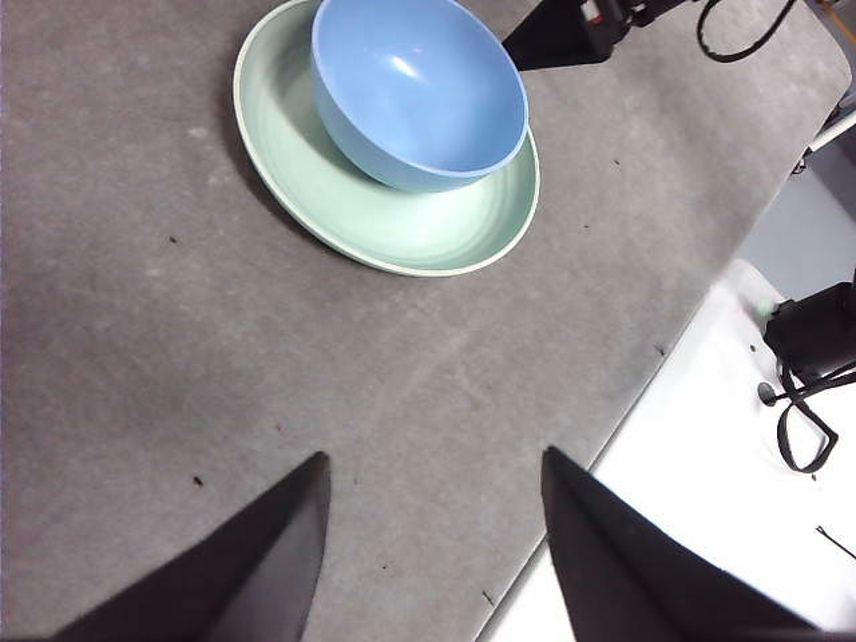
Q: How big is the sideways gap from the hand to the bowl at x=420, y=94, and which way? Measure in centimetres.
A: 1.3 centimetres to the left
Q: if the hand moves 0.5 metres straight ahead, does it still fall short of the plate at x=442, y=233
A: no
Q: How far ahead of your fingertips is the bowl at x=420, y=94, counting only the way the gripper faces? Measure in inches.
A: approximately 13.2 inches
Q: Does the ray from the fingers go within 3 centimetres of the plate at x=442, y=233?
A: yes
